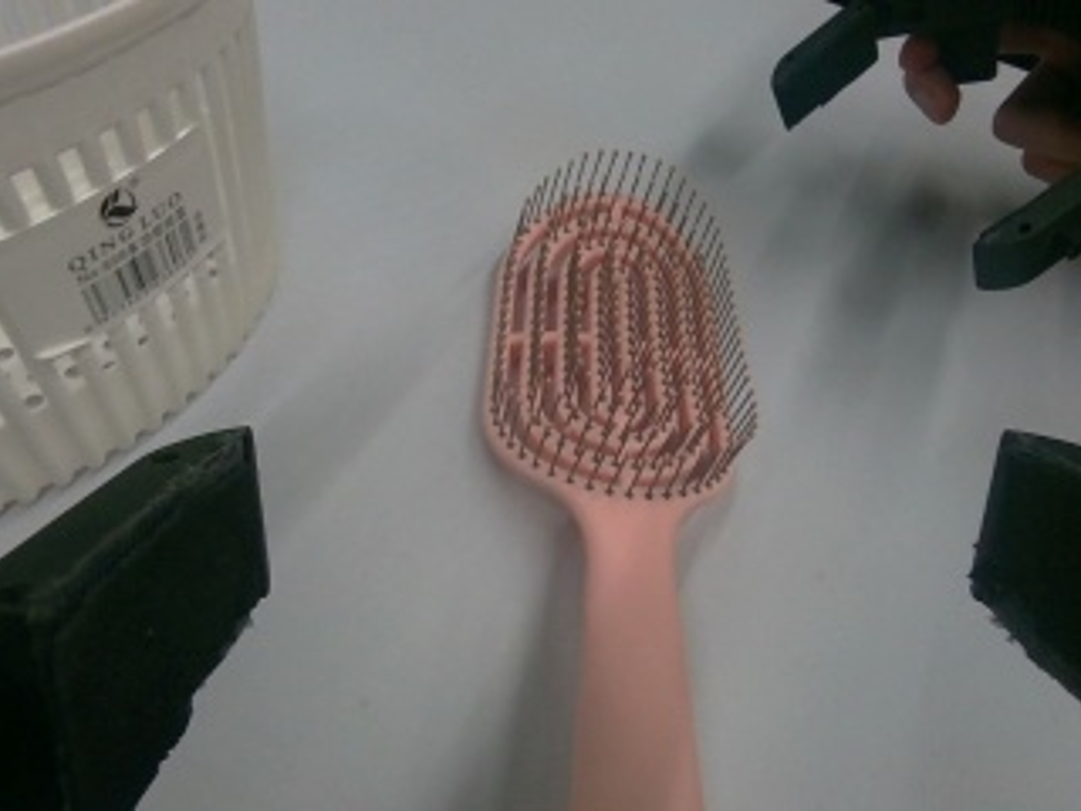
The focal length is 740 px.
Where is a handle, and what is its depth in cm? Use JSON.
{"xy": [636, 745], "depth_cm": 13.7}
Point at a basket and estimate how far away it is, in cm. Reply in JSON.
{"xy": [59, 241], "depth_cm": 13.0}
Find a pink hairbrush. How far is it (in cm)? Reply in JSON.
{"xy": [619, 420], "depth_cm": 19.5}
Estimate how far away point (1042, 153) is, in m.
0.244
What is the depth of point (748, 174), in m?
0.309
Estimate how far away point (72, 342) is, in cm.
14.5
